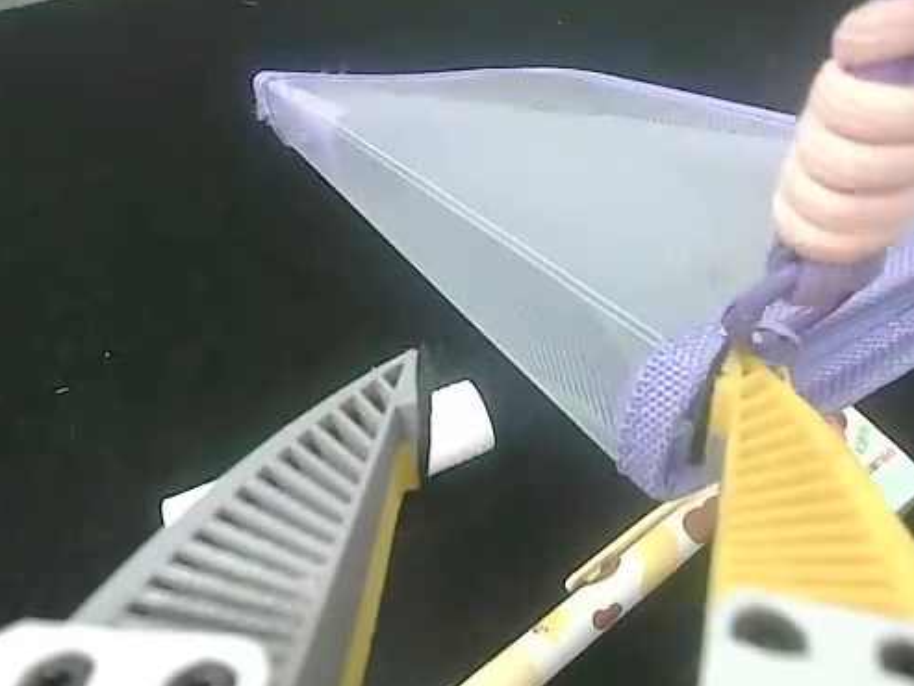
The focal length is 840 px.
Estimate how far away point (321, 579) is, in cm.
8.3
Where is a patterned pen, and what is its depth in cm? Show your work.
Pixel: (603, 599)
Endpoints: (572, 575), (615, 624)
Size in the image = √((615 - 572)² + (624 - 575)²) = 65 px
Physical size ≈ 1.5 cm
Depth = focal length × physical size / size in the image = 840 × 1.5 / 65 = 19.4 cm
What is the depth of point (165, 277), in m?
0.288
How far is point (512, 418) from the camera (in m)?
0.248
